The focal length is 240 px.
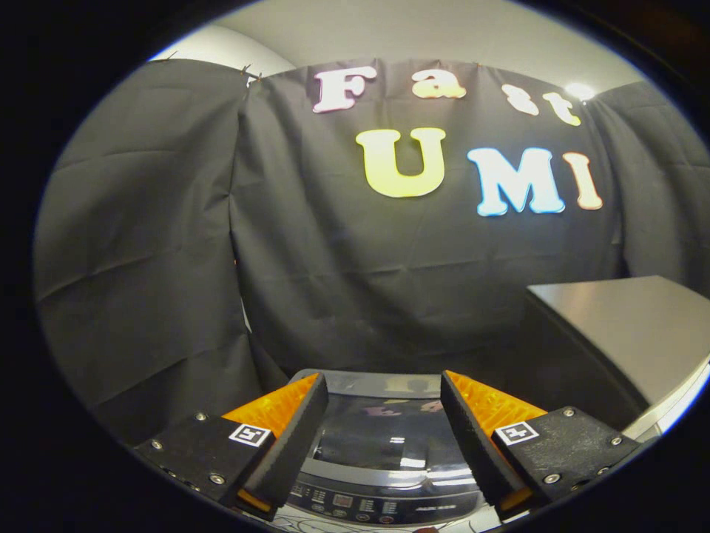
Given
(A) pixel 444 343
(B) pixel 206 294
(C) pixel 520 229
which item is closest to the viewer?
(B) pixel 206 294

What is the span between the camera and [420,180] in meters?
0.785

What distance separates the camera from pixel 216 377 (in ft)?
1.983

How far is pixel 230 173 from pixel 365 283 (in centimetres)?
69.2

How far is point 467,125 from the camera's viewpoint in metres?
0.718

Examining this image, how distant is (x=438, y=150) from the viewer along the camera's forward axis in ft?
2.489

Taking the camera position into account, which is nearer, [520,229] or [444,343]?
[520,229]

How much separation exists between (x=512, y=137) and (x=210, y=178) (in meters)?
1.127

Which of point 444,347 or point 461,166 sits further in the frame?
point 444,347

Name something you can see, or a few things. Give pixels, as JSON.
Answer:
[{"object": "top-loading washing machine", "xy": [382, 437]}]

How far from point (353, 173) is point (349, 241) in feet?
0.915

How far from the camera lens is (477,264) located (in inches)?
30.63

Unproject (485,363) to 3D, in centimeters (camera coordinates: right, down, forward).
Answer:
(52.0, 45.6, 80.7)

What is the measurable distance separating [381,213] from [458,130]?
498 mm

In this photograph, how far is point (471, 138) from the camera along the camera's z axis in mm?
724

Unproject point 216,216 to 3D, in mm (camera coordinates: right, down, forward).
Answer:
(-473, -194, 707)

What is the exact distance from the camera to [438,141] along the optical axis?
0.753 metres

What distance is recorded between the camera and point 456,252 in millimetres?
789
